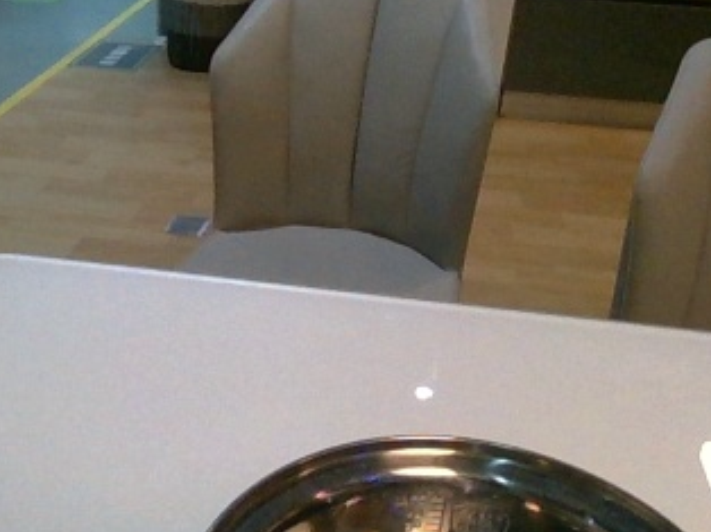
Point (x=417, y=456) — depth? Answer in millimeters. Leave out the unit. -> 433
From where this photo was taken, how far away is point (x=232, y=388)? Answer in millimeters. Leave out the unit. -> 714
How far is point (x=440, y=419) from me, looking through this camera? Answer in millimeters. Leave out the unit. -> 702
